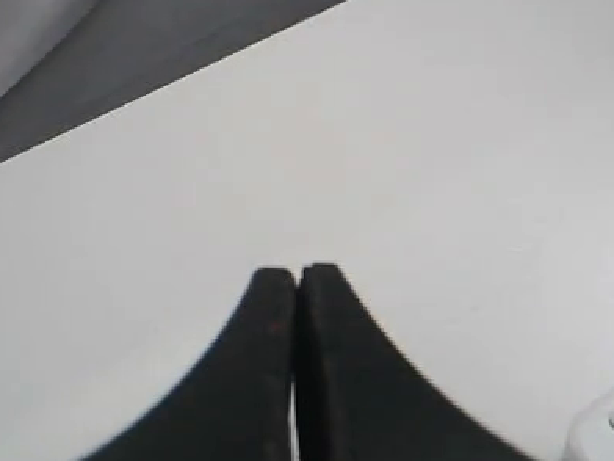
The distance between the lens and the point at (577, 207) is 484 millimeters.
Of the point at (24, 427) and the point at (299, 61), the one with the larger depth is the point at (299, 61).
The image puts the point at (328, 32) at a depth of 658 millimeters.
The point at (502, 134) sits 537 millimeters from the camera.
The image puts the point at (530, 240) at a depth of 476 millimeters.
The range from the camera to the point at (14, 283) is 553 millimeters.
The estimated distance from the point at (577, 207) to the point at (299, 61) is 266 millimeters.
